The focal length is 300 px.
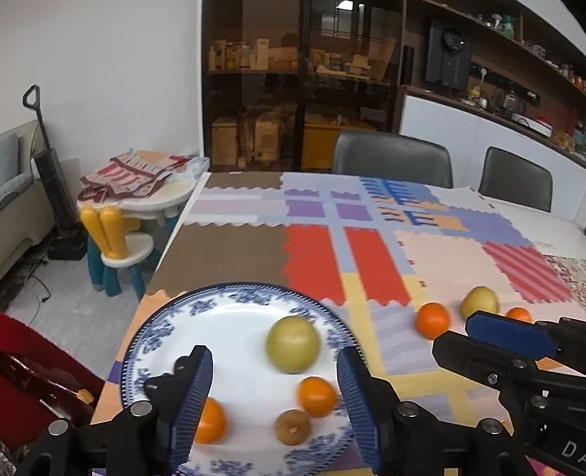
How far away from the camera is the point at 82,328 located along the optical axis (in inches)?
42.36

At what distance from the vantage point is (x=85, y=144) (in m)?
1.41

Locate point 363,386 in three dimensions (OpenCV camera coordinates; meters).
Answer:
(0.024, 0.048, 0.086)

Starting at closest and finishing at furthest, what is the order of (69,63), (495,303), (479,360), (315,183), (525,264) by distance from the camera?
1. (479,360)
2. (495,303)
3. (525,264)
4. (315,183)
5. (69,63)

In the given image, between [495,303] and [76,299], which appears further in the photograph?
[76,299]

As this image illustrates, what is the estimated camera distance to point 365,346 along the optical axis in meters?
0.28

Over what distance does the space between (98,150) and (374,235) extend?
170.0cm

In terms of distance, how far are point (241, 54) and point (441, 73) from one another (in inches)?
40.94

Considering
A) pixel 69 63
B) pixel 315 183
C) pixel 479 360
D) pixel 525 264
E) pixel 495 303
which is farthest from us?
pixel 69 63

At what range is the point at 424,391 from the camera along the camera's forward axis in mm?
233

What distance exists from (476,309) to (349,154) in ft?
1.77

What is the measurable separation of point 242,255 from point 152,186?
0.98 meters

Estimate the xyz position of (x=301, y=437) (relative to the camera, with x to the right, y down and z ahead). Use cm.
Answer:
(0.8, 14.2, 17.9)

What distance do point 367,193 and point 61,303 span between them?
1.53 m

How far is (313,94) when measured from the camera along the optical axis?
1.33 m

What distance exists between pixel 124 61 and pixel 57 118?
57.1cm

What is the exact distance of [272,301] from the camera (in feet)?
1.01

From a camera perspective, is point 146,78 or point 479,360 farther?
point 146,78

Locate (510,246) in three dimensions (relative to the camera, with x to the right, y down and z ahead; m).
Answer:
(0.455, 0.001, 0.500)

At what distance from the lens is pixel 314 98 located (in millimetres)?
1338

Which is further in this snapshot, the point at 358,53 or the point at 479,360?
the point at 358,53

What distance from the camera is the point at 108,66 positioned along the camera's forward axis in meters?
1.20

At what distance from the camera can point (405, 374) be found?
0.25 metres
